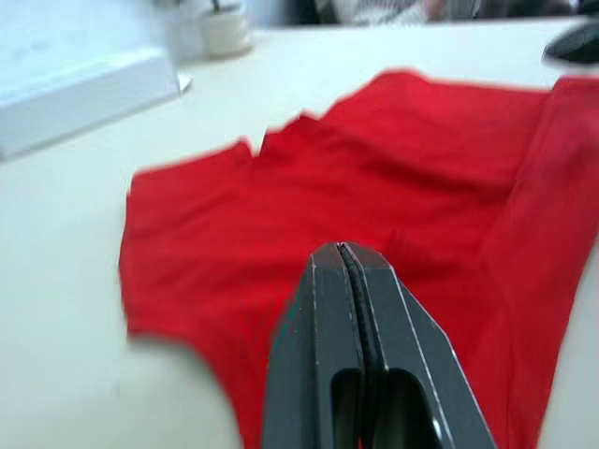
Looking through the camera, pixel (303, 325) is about 6.3cm away.
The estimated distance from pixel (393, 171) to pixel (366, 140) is 5.1cm.
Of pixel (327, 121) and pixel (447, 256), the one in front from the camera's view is pixel (447, 256).
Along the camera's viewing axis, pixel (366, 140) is 31.9cm out.
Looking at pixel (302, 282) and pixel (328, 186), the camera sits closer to pixel (302, 282).
